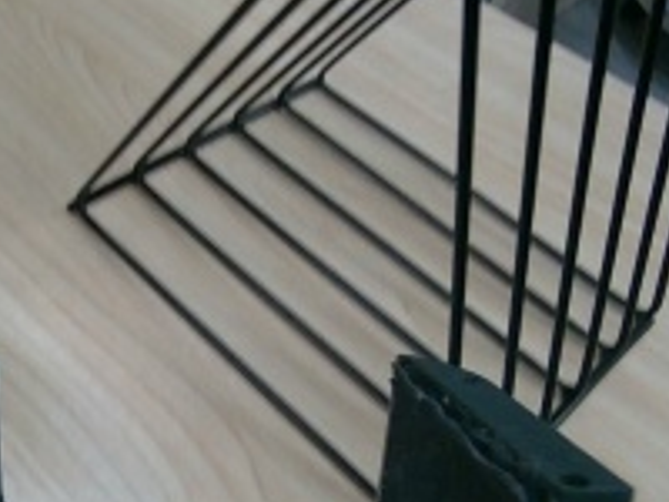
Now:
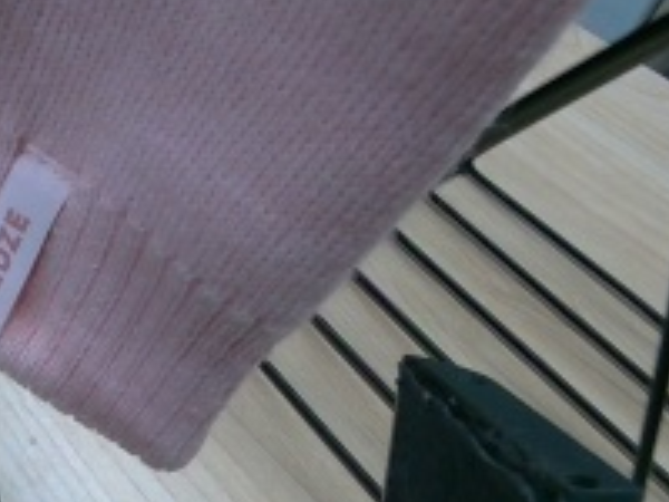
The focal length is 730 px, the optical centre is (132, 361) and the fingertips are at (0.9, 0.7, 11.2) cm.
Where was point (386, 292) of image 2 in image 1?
[251, 197]
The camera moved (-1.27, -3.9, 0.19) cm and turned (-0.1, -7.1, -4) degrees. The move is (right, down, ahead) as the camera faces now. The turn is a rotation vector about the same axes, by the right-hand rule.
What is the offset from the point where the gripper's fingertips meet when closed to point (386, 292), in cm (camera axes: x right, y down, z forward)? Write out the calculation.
Same point in image 1: (251, 197)
Lens distortion: small
Corrected for the turn = (251, 197) rotated by (0.1, 7.1, 4) degrees = (358, 203)
Disparity in y = 203 − 292 = -89 px
Pixels from centre = 203 − 361 = -158 px
Depth = (focal length × move down − pixels from centre × move ahead) ÷ disparity = (730 × (-3.9) − (-158) × 0.19) ÷ (-89) = (-2847 − (-30.02)) ÷ (-89) = -2816.98 ÷ (-89) = 31.7 cm
Right of the camera = (x − centre x) × depth ÷ focal length = (386 − 132) × 31.7 ÷ 730 = 11.0 cm
Down from the camera = (y − centre y) × depth ÷ focal length = (292 − 361) × 31.7 ÷ 730 = -3.0 cm
From the fingertips = (right, down, depth) − fingertips = (11.0, -3.0, 31.7) − (0.9, 0.7, 11.2) = (10.1, -3.7, 20.5) cm
Between the fingers? no
